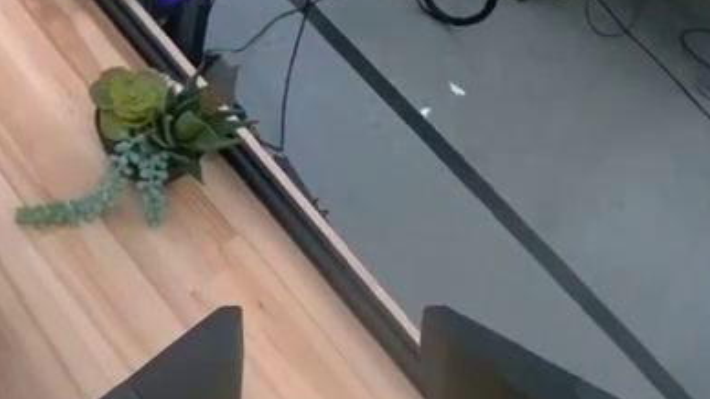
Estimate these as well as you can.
Question: Camera-to-point at (467, 149) range?
Answer: 6.3 feet

Question: Camera-to-point at (586, 105) range?
Answer: 7.3 feet

Question: Camera-to-point at (533, 233) range?
Answer: 6.1 feet

Question: Camera-to-point at (216, 253) range?
Answer: 1.7 feet

